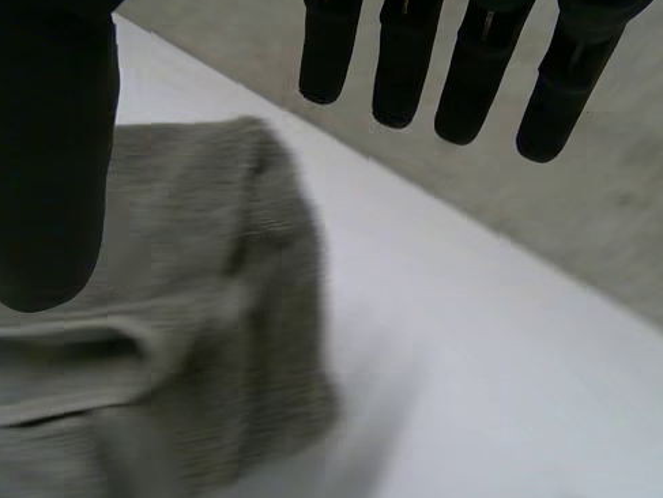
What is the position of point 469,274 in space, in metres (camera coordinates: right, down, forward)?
(0.132, 0.024, 0.517)

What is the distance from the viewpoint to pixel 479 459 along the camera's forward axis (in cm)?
30.4

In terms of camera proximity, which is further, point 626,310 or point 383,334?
point 626,310

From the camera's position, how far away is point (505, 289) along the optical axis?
0.527m

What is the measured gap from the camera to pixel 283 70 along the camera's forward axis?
27.75 inches

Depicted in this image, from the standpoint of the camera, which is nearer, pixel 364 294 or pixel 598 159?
pixel 364 294

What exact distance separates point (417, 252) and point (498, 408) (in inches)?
7.44

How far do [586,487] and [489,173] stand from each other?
0.403 m

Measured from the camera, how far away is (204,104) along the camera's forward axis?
23.89 inches

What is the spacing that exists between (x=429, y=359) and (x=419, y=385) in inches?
1.25

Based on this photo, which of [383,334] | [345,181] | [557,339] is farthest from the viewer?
[345,181]

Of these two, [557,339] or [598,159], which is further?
[598,159]

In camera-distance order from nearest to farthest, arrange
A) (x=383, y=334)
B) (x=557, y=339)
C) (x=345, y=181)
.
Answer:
1. (x=383, y=334)
2. (x=557, y=339)
3. (x=345, y=181)

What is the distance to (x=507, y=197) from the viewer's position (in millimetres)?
649

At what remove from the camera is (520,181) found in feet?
2.088

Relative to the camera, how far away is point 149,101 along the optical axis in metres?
0.541

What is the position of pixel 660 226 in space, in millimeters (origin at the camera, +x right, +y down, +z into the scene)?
(363, -25, 595)

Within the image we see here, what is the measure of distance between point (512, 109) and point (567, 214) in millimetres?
137

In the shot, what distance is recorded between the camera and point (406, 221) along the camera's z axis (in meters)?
0.567

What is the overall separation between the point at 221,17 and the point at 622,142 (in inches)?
20.33

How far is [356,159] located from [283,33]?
0.190 metres

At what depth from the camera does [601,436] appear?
1.230 feet

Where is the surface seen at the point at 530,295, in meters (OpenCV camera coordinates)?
(0.198, 0.047, 0.538)
